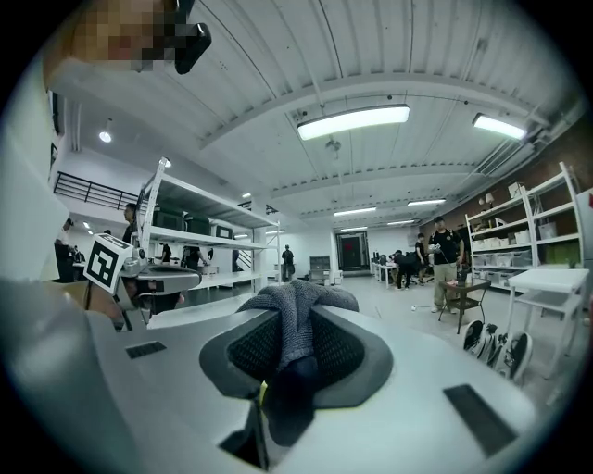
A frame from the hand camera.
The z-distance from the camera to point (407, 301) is 272.4 cm.
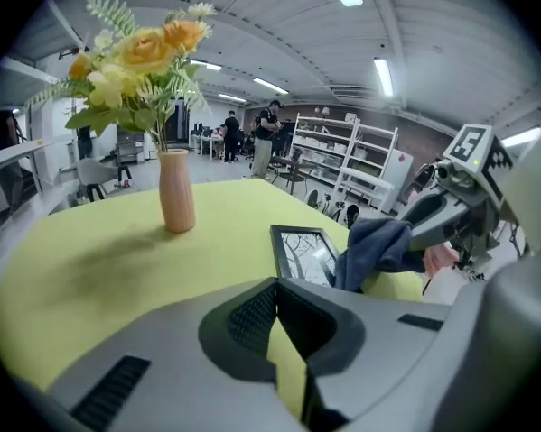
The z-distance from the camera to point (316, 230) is 26.7 cm.
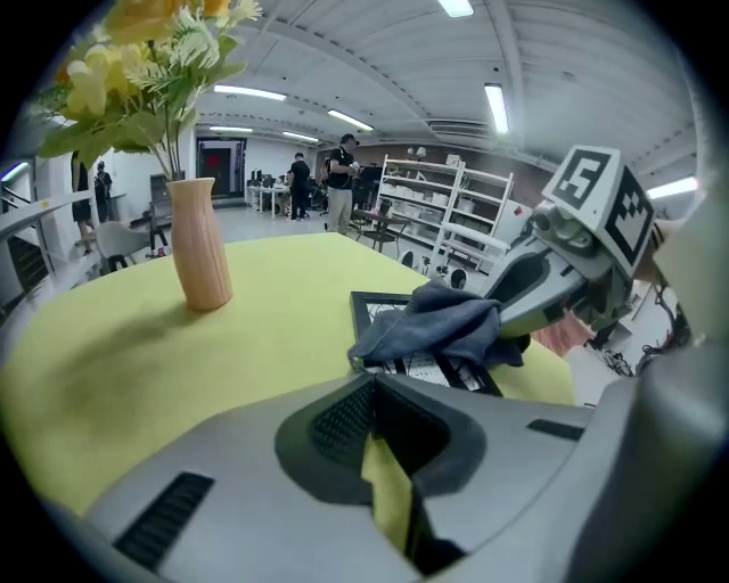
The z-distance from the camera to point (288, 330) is 15.1 cm.
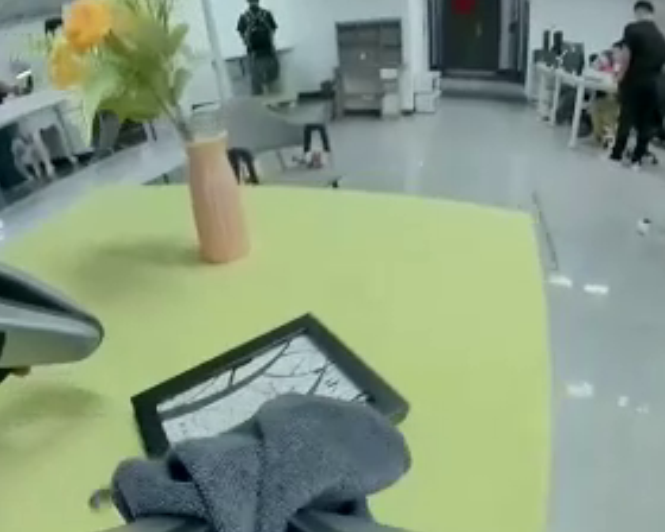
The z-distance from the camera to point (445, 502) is 17.1 cm.
